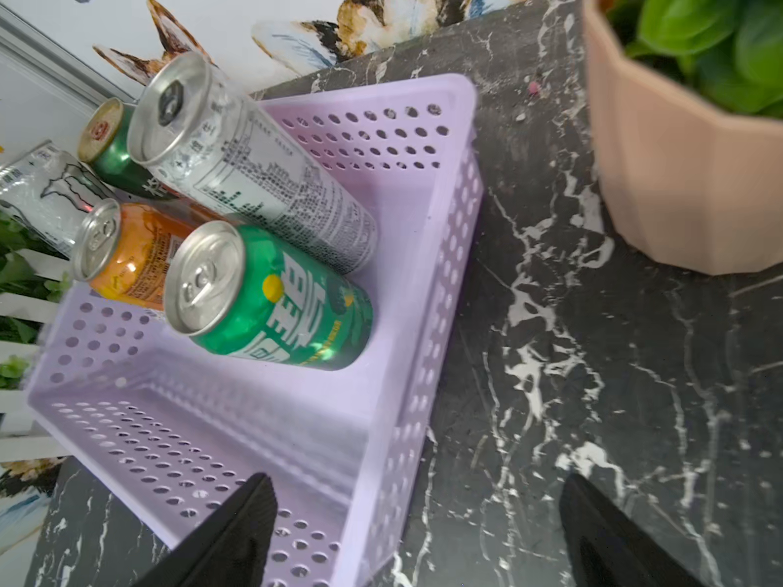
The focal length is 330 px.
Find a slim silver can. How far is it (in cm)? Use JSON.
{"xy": [206, 140], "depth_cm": 15.7}
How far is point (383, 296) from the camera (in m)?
0.256
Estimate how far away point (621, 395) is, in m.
0.179
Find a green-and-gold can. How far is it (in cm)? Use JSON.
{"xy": [259, 303], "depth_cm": 16.5}
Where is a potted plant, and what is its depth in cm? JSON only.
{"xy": [749, 97], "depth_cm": 9.3}
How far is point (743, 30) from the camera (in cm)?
8.6
